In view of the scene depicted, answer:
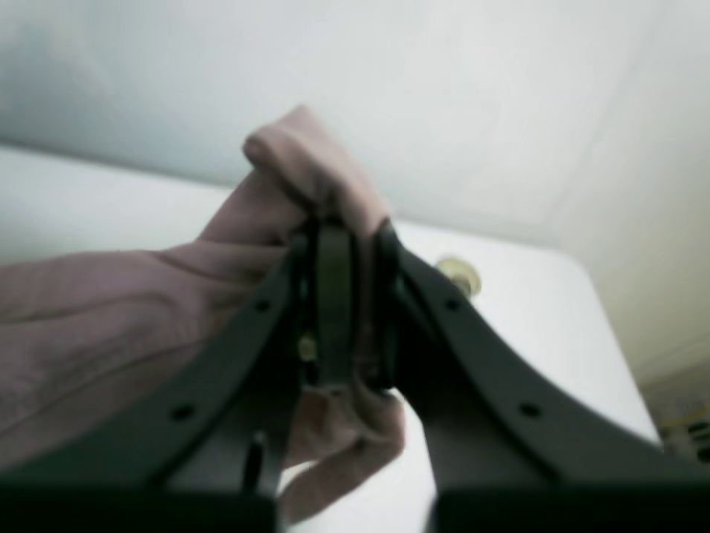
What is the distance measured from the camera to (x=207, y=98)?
0.46m

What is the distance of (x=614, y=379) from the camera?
1.649ft

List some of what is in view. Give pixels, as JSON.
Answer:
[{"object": "shirt", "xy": [30, 333]}]

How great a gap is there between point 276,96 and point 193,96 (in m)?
0.09

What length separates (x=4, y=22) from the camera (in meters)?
0.39

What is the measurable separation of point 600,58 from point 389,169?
0.27 meters

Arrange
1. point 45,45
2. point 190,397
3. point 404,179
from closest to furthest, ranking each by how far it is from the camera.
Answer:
1. point 190,397
2. point 45,45
3. point 404,179

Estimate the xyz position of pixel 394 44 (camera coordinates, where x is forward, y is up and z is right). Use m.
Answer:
(0.435, 0.238, 0.043)

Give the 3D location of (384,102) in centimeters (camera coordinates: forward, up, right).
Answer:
(48.1, 19.4, 3.5)

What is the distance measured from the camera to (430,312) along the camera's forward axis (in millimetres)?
83

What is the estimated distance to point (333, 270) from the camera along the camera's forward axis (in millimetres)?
98

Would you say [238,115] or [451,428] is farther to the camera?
[238,115]

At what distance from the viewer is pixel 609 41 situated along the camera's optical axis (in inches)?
17.55

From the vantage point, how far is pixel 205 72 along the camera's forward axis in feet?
1.44

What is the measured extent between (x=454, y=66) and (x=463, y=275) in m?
0.25

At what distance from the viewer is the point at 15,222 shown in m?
0.40

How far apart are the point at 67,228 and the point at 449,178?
461 millimetres

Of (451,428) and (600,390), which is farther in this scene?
(600,390)
